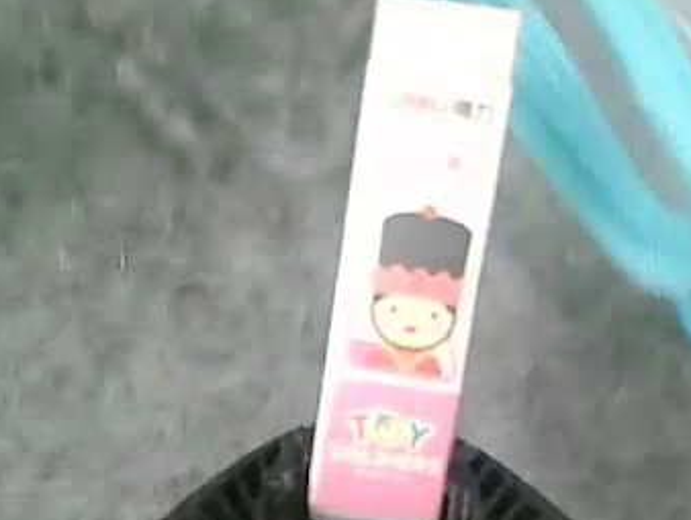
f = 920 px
Which is further off, point (x=191, y=461) or point (x=546, y=107)?
Answer:
point (x=191, y=461)
Identify the one closer to the camera: point (x=277, y=353) or point (x=461, y=283).
Answer:
point (x=461, y=283)
Could you estimate how far point (x=48, y=246) is from the camera? [cm] Leave out the unit.
Answer:
22.7
46 cm — is point (x=162, y=506) closer than that to the camera? Write 1 for yes and 0 for no.
Answer:
1
Checking: how far is point (x=201, y=422) from my camera right now? [cm] Leave out the unit.
Answer:
22.8
What's the length of the vector from point (x=546, y=107) to point (x=191, y=461)? [cm] Leave out the unit.
Answer:
12.2
Between point (x=201, y=422) and point (x=277, y=353), how far is it? [cm] Leave out the unit.
Answer:
2.5
